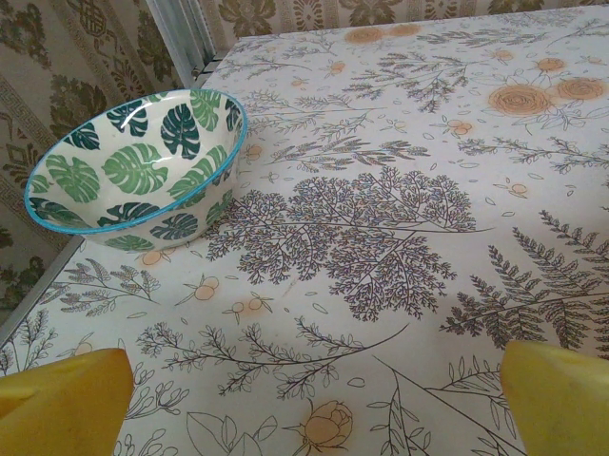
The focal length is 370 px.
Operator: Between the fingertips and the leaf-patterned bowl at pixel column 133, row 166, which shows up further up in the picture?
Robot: the leaf-patterned bowl at pixel column 133, row 166
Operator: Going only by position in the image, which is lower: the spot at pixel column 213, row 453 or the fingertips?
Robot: the spot at pixel column 213, row 453
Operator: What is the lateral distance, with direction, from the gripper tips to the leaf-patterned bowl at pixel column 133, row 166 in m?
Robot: left by 0.119 m
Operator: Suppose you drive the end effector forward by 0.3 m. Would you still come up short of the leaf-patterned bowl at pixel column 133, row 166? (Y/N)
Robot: N
